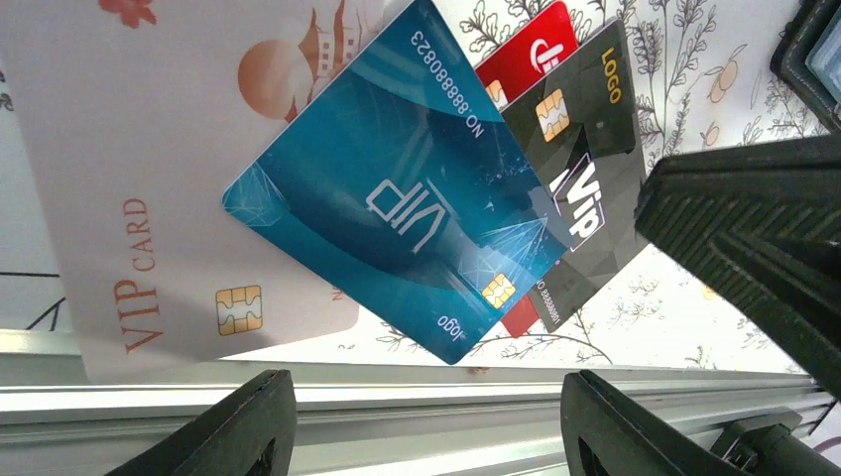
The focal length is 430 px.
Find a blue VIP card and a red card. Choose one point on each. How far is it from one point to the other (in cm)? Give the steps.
Blue VIP card: at (393, 190), depth ≈ 9.3 cm
Red card: at (541, 45), depth ≈ 9.7 cm
Offset in the image plane ≈ 4.8 cm
Depth offset = 9.7 − 9.3 = 0.4 cm
Distance = √(offset in the image plane² + depth offset²) = √(4.8² + 0.4²) = 4.8 cm
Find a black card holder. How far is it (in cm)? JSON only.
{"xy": [804, 30], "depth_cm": 14.3}
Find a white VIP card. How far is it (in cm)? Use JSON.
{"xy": [162, 86], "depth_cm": 6.6}
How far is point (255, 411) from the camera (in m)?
0.074
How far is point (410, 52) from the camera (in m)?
0.082
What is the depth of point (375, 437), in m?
0.131
